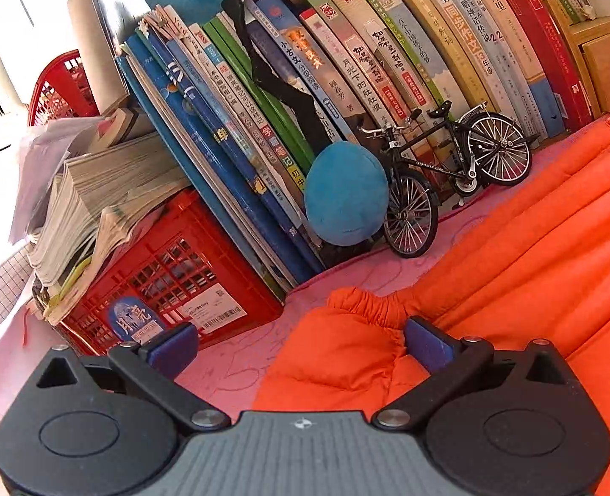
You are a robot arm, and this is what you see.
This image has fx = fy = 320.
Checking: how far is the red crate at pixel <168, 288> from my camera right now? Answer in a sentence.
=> Along the camera's viewing axis, the red crate at pixel <168, 288> is 295 millimeters out.
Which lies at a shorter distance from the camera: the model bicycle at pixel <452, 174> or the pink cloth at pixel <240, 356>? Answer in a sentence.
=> When the model bicycle at pixel <452, 174> and the pink cloth at pixel <240, 356> are compared by distance to the camera, the closer is the model bicycle.
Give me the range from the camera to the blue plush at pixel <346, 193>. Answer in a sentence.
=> Measured from the camera, the blue plush at pixel <346, 193> is 216 millimeters away.
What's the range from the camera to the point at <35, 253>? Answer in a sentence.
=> The distance between the lens and the point at <35, 253> is 272 millimeters.
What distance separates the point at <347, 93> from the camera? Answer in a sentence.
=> The point at <347, 93> lies at roughly 240 millimeters from the camera.
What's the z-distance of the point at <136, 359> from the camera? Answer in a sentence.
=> Looking through the camera, the point at <136, 359> is about 81 millimeters away.
